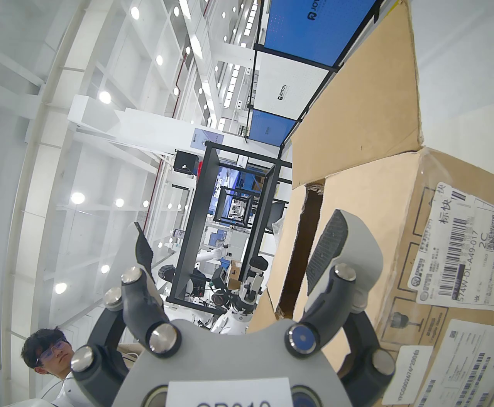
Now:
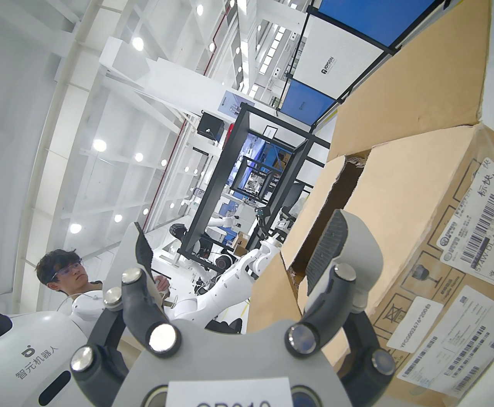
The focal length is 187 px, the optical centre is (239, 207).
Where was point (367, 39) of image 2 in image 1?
[312, 63]
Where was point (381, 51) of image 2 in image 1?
[326, 71]
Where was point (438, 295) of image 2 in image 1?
[424, 338]
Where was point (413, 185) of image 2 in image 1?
[372, 221]
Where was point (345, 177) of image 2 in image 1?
[309, 206]
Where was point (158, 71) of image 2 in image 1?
[127, 120]
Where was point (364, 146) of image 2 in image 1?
[319, 175]
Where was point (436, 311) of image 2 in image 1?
[427, 355]
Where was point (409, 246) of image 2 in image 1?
[381, 294]
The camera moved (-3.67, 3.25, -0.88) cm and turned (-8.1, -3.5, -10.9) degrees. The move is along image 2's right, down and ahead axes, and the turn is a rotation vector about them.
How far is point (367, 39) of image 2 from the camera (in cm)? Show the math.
Same point in image 1: (312, 63)
Lens distortion: too large to triangulate
Depth by eye: about 183.6 cm
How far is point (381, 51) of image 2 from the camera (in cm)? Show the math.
Same point in image 1: (326, 71)
Lens distortion: too large to triangulate
Depth by eye: about 191.0 cm
